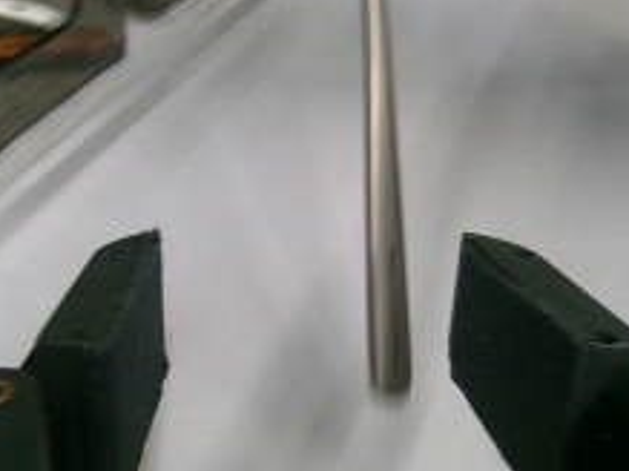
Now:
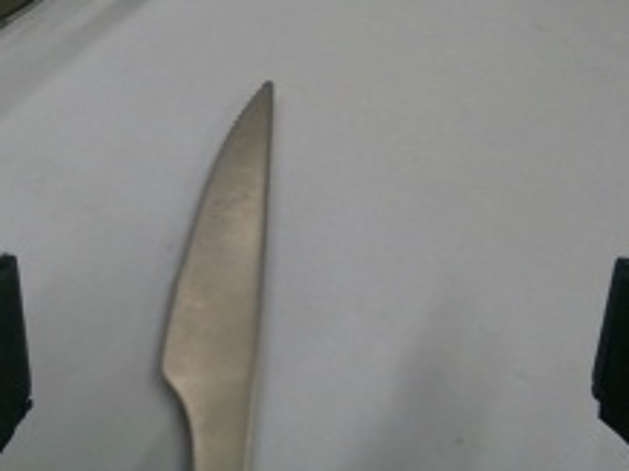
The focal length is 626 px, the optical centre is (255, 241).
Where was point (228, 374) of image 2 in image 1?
out of view
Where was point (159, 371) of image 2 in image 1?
out of view
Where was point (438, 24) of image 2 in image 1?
[339, 220]
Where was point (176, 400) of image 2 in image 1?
out of view
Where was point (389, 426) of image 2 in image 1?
out of view
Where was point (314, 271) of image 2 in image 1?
out of view
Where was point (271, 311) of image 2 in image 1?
out of view
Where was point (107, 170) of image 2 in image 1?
out of view
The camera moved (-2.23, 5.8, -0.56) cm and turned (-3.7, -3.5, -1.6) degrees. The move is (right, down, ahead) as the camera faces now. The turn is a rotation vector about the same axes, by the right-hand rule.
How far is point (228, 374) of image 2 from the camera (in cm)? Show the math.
In image 1: out of view, so can't triangulate
Depth ≈ 13.7 cm
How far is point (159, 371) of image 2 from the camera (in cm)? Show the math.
In image 1: out of view, so can't triangulate
Depth ≈ 13.9 cm
